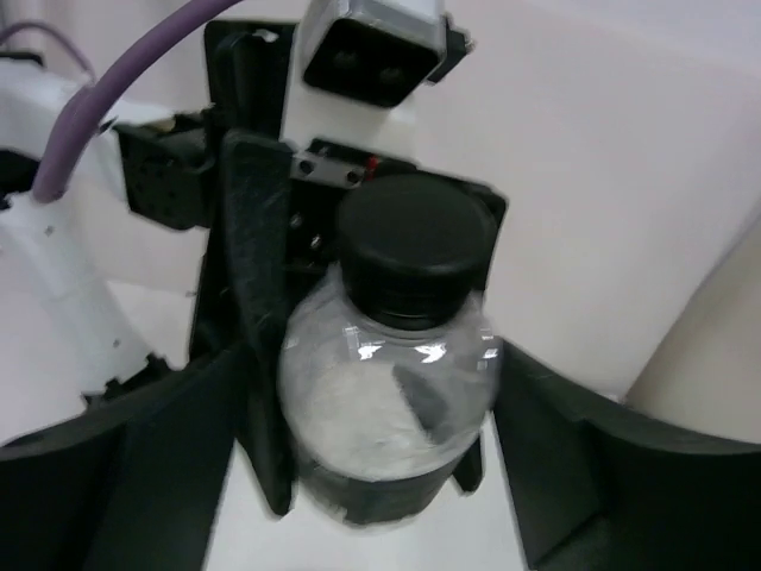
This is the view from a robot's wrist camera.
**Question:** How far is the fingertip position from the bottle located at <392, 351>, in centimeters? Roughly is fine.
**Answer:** 5 cm

